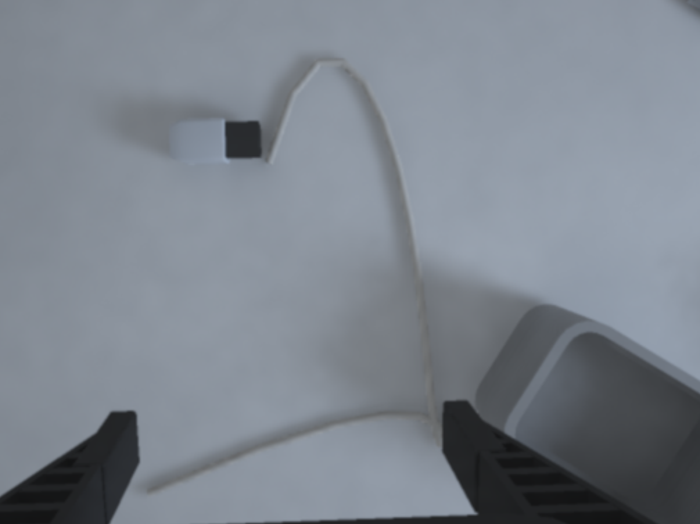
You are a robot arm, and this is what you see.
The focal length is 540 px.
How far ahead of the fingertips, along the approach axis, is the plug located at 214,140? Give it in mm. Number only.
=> 113
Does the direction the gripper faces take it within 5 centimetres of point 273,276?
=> yep
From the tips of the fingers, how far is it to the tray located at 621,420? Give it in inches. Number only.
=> 8.0
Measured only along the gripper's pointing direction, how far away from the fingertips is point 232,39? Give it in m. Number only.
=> 0.135
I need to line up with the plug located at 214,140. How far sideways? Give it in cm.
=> left: 3.5
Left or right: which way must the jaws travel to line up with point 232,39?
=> left
